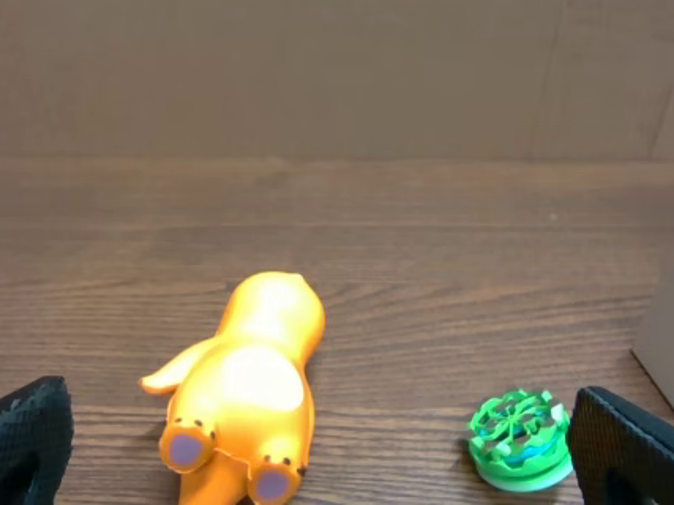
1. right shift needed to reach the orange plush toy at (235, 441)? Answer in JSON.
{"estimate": false}
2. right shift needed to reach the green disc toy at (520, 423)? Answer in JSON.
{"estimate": true}
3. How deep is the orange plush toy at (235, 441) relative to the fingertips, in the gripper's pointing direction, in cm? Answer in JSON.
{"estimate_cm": 7.8}
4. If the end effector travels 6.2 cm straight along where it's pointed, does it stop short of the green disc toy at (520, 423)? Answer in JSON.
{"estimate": true}
